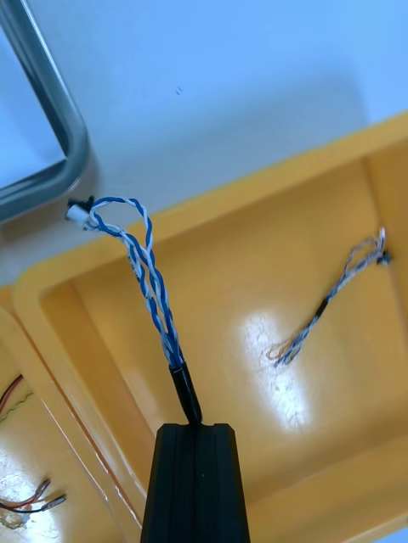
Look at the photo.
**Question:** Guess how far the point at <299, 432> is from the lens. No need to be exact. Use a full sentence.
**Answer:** The camera is separated from the point at <299, 432> by 13 inches.

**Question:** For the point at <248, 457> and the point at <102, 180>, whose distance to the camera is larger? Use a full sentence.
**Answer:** Between the point at <248, 457> and the point at <102, 180>, the greater distance from the camera belongs to the point at <248, 457>.

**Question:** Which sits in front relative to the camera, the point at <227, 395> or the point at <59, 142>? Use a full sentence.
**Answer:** Of the point at <227, 395> and the point at <59, 142>, the camera is closer to the point at <59, 142>.

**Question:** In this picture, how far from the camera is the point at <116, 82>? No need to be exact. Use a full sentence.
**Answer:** Relative to the camera, the point at <116, 82> sits at a depth of 10 inches.

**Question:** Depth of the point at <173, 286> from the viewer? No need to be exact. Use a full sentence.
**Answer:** From where the picture was taken, the point at <173, 286> is about 11 inches away.

